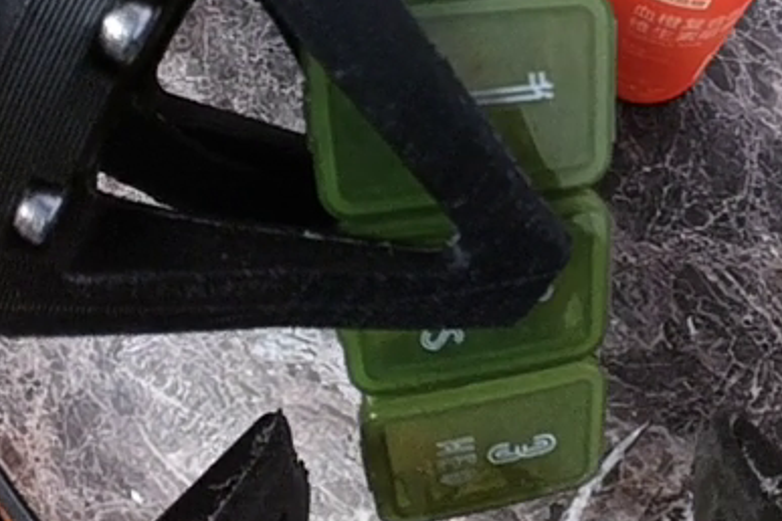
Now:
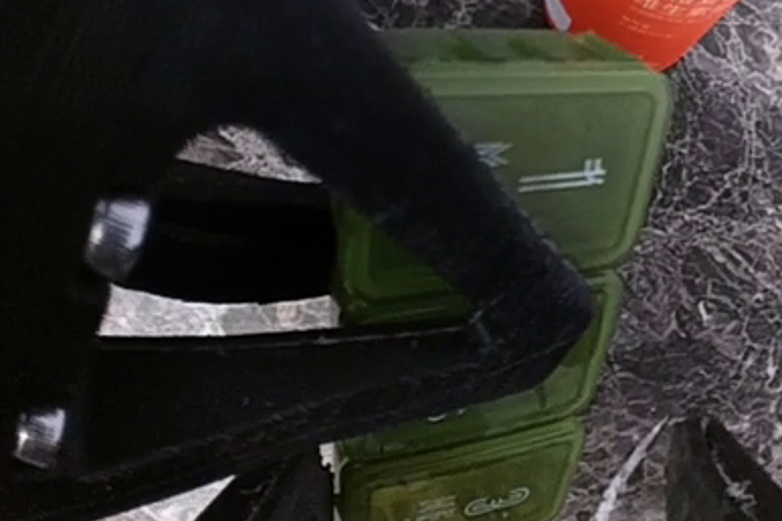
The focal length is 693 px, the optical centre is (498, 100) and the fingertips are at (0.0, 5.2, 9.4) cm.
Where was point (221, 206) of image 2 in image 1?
[228, 132]
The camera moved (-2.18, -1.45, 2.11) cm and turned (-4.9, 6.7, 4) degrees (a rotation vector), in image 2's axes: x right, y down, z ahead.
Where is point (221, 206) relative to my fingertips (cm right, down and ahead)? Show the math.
In image 1: (228, 132)
Lens distortion: significant, but it mostly cancels in the depth
Corrected for the turn = (228, 132) rotated by (4.9, -6.7, -4) degrees = (131, 96)
Parallax in y = 96 − 206 = -110 px
Pixels from centre = 96 − 100 = -4 px
Depth = (focal length × move down − pixels from centre × move ahead) ÷ parallax = (693 × (-1.45) − (-4) × 2.11) ÷ (-110) = (-1004.85 − (-8.44)) ÷ (-110) = -996.41 ÷ (-110) = 9.1 cm
Right of the camera ≈ -3.8 cm
Down from the camera ≈ 1.5 cm
Offset = (right, down, depth) − fingertips = (-3.8, 1.5, 9.1) − (0.0, 5.2, 9.4) = (-3.8, -3.7, -0.3) cm
Between the fingers? no
